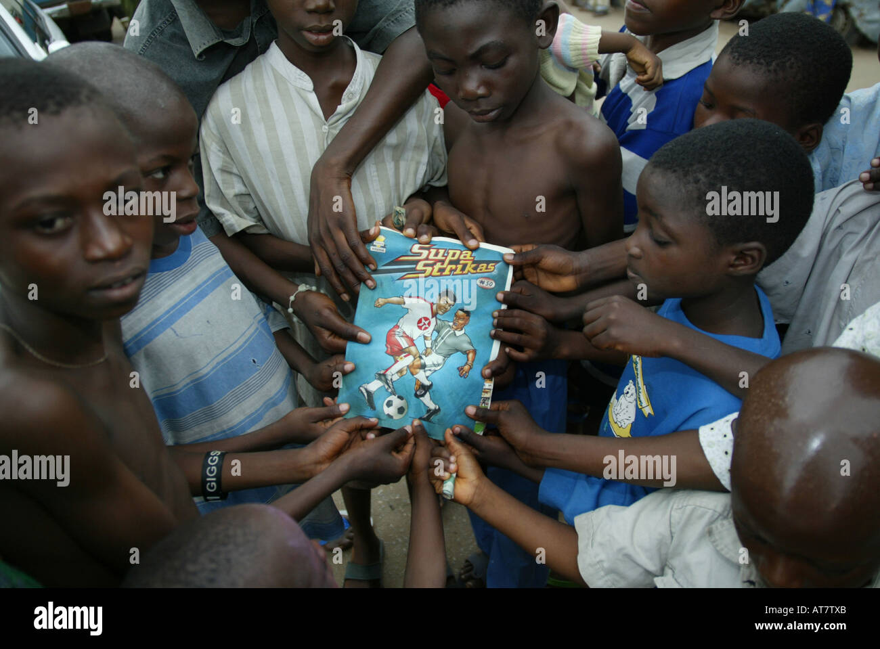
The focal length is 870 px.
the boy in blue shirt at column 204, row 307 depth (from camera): 1.072m
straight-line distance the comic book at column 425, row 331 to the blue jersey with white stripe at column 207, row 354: 0.272m
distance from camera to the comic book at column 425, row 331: 1.110m
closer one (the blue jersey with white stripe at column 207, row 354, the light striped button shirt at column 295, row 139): the blue jersey with white stripe
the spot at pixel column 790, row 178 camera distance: 0.974m
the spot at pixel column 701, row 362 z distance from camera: 0.973m
